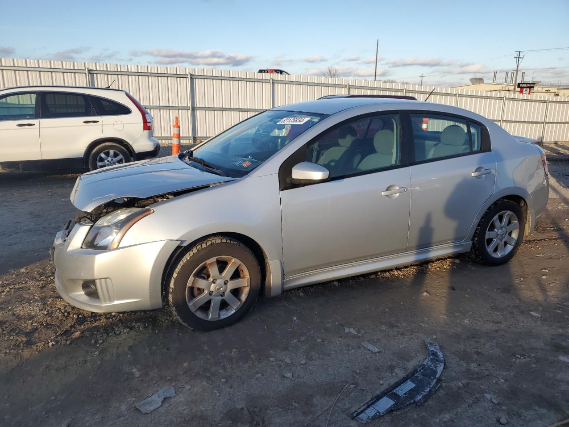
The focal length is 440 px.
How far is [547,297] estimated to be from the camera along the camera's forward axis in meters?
4.03

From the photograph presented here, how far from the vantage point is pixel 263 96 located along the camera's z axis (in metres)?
16.5

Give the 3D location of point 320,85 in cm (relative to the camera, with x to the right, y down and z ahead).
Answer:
(141, -508, 1733)

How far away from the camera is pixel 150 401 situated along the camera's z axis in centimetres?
257

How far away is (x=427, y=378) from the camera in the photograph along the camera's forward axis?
280cm

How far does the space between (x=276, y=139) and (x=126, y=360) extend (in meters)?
2.09

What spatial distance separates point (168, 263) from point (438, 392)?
6.37 feet

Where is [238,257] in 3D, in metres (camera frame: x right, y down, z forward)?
(-0.34, 0.32, 3.21)

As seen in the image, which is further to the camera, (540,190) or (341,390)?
(540,190)

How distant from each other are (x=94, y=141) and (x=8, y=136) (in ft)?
4.57

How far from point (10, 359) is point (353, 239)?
2635mm

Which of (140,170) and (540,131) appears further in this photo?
(540,131)

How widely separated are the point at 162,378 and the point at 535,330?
2829 mm

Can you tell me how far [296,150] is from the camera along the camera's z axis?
3461 mm

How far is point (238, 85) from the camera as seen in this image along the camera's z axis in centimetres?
1600

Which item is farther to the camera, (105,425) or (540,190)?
(540,190)

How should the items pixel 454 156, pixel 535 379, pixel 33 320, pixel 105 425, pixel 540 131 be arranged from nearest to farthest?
pixel 105 425 < pixel 535 379 < pixel 33 320 < pixel 454 156 < pixel 540 131

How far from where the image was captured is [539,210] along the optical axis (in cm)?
483

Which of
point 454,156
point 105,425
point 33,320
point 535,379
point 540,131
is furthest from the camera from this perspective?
point 540,131

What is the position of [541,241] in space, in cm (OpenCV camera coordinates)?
(329, 36, 562)

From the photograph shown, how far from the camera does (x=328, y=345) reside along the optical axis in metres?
3.16

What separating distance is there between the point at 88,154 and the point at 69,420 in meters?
6.77

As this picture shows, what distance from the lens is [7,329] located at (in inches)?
129
